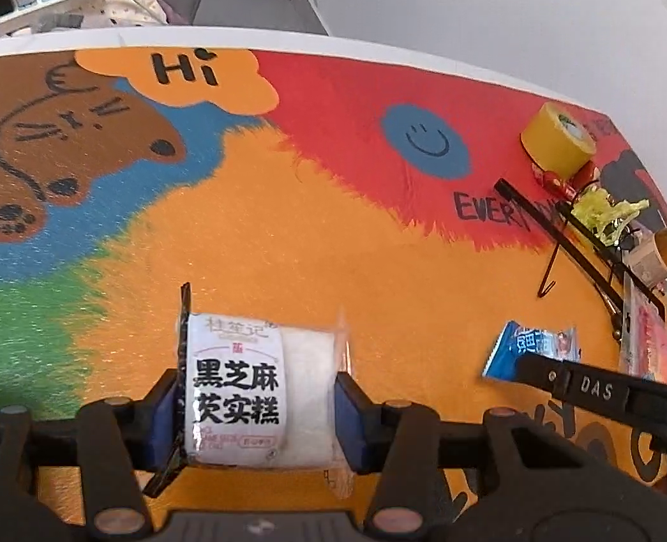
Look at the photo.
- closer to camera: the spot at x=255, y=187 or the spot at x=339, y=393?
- That's the spot at x=339, y=393.
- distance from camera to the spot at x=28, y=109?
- I'd estimate 27.2 cm.
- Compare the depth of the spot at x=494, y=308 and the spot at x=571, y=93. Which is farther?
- I'd go with the spot at x=571, y=93.
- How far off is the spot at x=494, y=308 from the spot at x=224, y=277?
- 21.0 cm
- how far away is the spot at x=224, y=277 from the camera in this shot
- About 27.6 cm from the camera.
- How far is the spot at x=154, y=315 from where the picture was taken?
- I'd estimate 24.7 cm.
